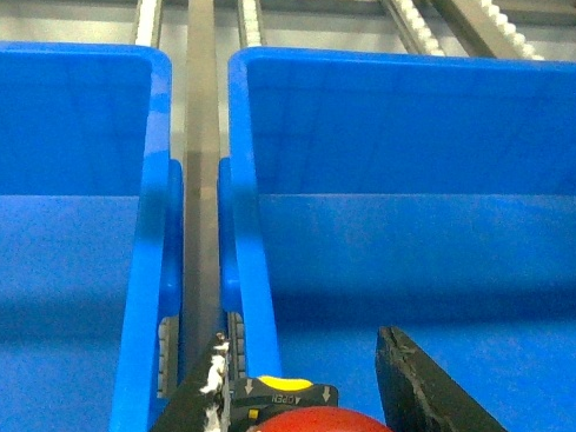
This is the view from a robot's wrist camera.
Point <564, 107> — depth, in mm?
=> Roughly 466mm
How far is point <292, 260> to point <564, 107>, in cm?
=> Roughly 29.4cm
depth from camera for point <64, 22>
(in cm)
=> Roughly 93.0cm
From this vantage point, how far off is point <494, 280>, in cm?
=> Roughly 48.0cm
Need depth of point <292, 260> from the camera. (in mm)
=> Roughly 456mm
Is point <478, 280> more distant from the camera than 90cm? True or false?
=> False
